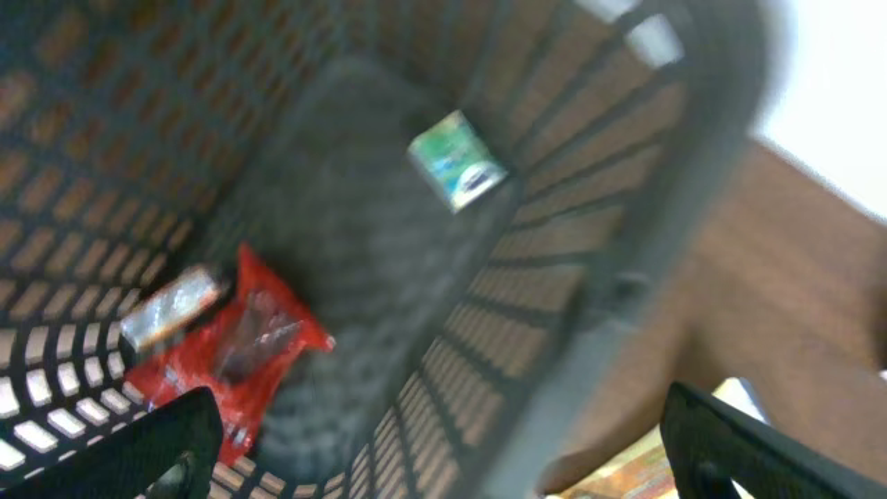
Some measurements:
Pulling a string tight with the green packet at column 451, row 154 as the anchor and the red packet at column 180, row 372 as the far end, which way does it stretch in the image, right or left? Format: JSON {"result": "left"}
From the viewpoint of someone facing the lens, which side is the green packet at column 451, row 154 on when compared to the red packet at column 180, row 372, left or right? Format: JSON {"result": "left"}
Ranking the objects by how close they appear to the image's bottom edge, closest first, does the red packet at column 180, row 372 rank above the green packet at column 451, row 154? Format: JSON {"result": "yes"}
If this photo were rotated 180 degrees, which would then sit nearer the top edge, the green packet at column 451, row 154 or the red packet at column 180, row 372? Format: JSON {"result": "the red packet"}
